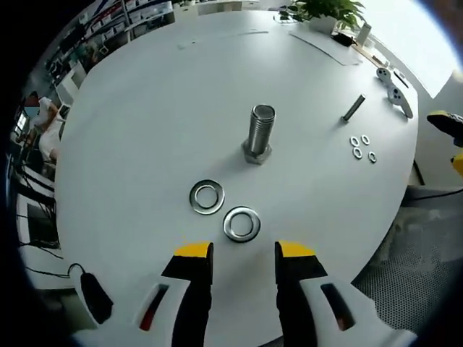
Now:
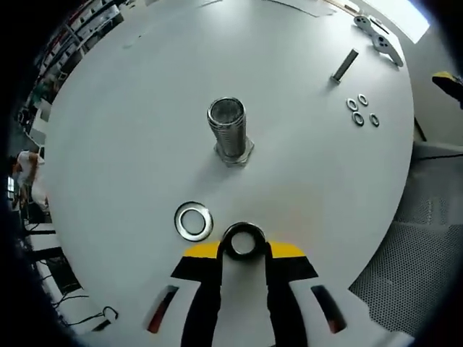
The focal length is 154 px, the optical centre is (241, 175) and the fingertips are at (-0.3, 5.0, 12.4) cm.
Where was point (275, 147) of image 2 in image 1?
[287, 157]
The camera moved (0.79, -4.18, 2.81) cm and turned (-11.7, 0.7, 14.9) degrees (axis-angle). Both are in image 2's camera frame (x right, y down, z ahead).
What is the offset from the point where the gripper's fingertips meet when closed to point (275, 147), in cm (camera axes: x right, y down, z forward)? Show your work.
Same point in image 1: (287, 157)
Lens distortion: small
Corrected for the turn = (287, 157) rotated by (11.7, -0.7, -14.9) degrees = (277, 112)
Disparity in y = 112 - 147 = -35 px
Pixels from centre = 112 - 175 = -63 px
Depth = (focal length * move down - pixels from centre * move ahead) / disparity = (154 * (-4.18) - (-63) * 2.81) / (-35) = (-643.72 - (-177.03)) / (-35) = -466.69 / (-35) = 13.3 cm
Right of the camera ≈ 3.1 cm
Down from the camera ≈ -2.6 cm
Offset = (right, down, depth) - fingertips = (3.1, -2.6, 13.3) - (-0.3, 5.0, 12.4) = (3.4, -7.6, 0.9) cm
Between the fingers? no
